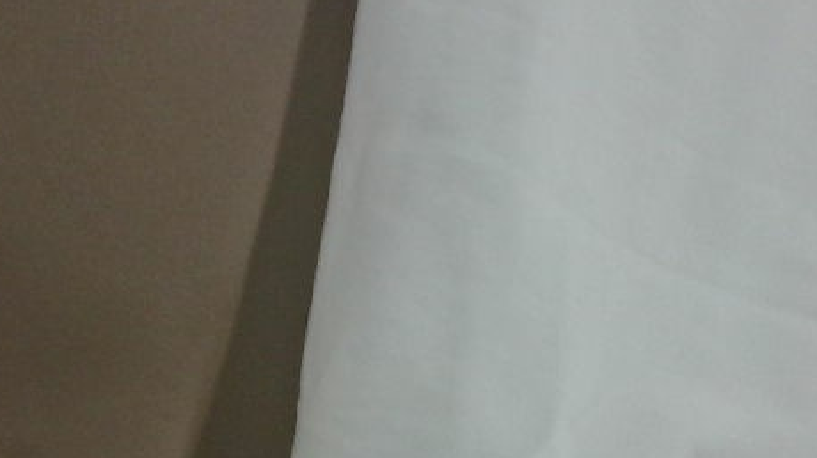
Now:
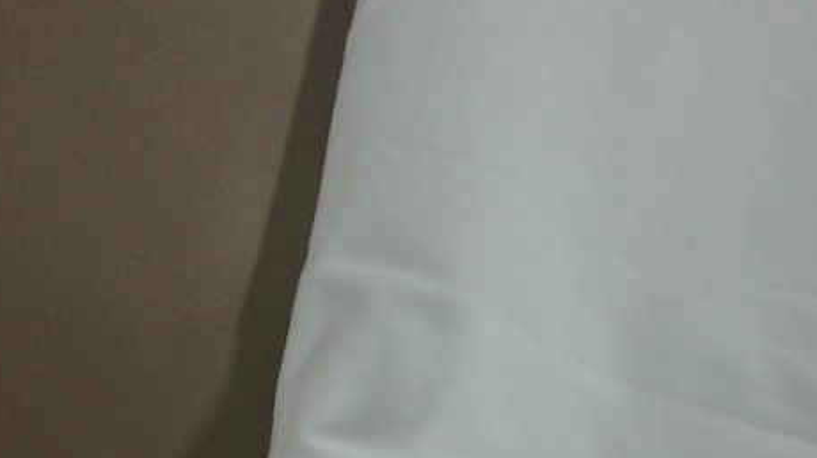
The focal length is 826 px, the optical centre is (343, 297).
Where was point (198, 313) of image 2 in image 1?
[217, 181]
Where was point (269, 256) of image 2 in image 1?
[293, 121]
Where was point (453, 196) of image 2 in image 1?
[494, 58]
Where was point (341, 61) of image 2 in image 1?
out of view
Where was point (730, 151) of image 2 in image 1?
[790, 20]
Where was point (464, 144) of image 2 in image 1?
[505, 1]
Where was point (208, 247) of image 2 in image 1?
[228, 109]
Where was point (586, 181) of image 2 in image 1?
[636, 48]
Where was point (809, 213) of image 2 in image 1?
out of view
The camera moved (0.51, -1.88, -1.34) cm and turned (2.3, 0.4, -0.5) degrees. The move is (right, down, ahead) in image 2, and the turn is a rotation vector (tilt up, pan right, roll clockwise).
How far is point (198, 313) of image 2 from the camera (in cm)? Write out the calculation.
In image 1: (217, 181)
Lens distortion: small
With the camera's turn undone = (217, 181) rotated by (-2.3, -0.4, 0.5) degrees = (213, 213)
Shift in y = 213 - 313 = -100 px
Pixels from centre = 213 - 297 = -84 px
Depth = (focal length · move down - pixels from centre · move ahead) / shift = (826 · (-1.88) - (-84) · (-1.34)) / (-100) = (-1552.88 - 112.56) / (-100) = -1665.44 / (-100) = 16.7 cm
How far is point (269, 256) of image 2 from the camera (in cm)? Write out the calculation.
In image 1: (293, 121)
Lens distortion: small
With the camera's turn undone = (293, 121) rotated by (-2.3, -0.4, 0.5) degrees = (289, 155)
Shift in y = 155 - 256 = -101 px
Pixels from centre = 155 - 297 = -142 px
Depth = (focal length · move down - pixels from centre · move ahead) / shift = (826 · (-1.88) - (-142) · (-1.34)) / (-101) = (-1552.88 - 190.28) / (-101) = -1743.16 / (-101) = 17.3 cm
